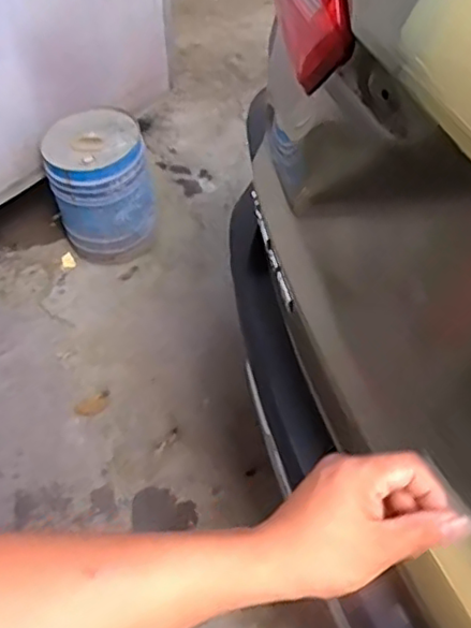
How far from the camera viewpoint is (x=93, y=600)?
0.365 metres

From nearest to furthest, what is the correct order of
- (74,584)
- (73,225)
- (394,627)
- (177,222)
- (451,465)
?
(74,584) → (451,465) → (394,627) → (73,225) → (177,222)

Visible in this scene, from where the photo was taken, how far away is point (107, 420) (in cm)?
164.0

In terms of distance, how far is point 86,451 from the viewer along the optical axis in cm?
156.1

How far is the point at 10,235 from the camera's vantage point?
79.77 inches

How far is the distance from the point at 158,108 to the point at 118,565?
7.286ft

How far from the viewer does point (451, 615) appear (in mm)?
575

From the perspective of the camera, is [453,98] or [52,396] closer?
[453,98]

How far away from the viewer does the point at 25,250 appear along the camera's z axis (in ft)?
6.627

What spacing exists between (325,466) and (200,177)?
1908mm

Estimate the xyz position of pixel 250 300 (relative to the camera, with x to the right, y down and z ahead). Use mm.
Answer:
(19, -20, 939)

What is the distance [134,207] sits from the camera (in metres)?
1.841

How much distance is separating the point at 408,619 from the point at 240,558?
360mm

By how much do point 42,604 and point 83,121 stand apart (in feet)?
5.277

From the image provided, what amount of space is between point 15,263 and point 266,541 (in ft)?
5.728

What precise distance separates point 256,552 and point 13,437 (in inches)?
51.91

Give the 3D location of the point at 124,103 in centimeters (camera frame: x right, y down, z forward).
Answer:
(-34.1, -64.1, 197.2)

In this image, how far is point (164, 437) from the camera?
1.592 m

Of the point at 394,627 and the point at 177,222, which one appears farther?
the point at 177,222

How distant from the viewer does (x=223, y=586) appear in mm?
387

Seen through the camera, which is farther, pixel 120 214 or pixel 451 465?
pixel 120 214

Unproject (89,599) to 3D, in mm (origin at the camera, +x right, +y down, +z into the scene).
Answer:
(-83, 161, 365)

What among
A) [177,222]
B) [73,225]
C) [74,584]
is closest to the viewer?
[74,584]
